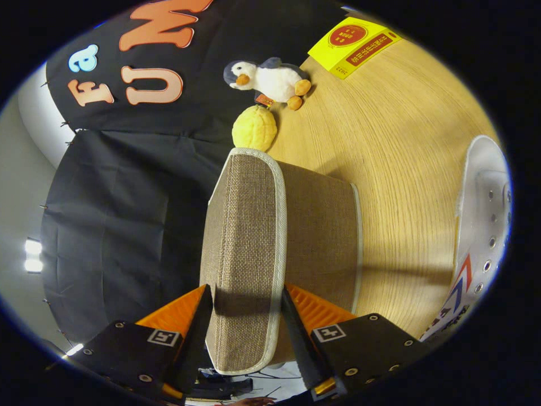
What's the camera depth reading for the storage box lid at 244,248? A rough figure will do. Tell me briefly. Looks like 13 cm.
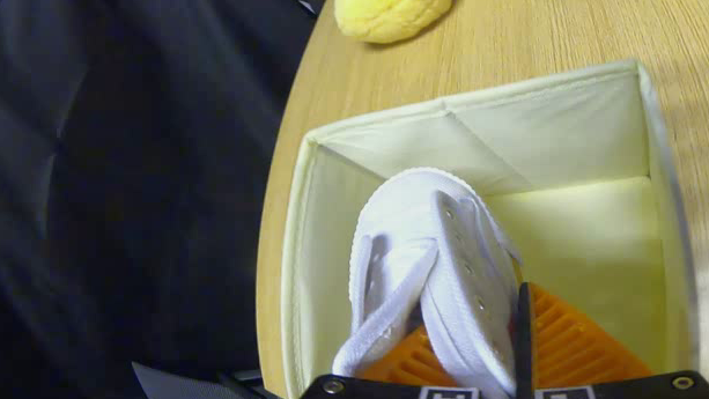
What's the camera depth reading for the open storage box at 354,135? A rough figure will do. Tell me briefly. Looks like 21 cm.
